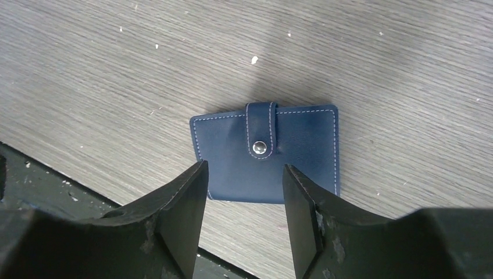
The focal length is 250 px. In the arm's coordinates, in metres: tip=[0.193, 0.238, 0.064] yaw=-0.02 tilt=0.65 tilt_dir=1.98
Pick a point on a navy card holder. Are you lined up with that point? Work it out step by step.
Navy card holder: at (264, 136)
Going straight down, the gripper lands at: (256, 152)
Gap right in the picture ≈ 0.005 m
Gap up in the picture ≈ 0.011 m
Picture right, in the arm's axes = (cos(yaw), sin(yaw)) = (cos(-0.02), sin(-0.02)) = (1.000, -0.020)
Picture up, in the arm's axes = (-sin(yaw), cos(yaw)) = (0.020, 1.000)
Move = gap right · picture right + gap up · picture up = 0.005 · (1.000, -0.020) + 0.011 · (0.020, 1.000) = (0.005, 0.011) m
Target = tip + move = (0.193, 0.238) + (0.005, 0.011) = (0.198, 0.249) m
Length of the move = √(0.005² + 0.011²) = 0.012 m
Lined up (within 0.02 m)? 0.012 < 0.02, so yes
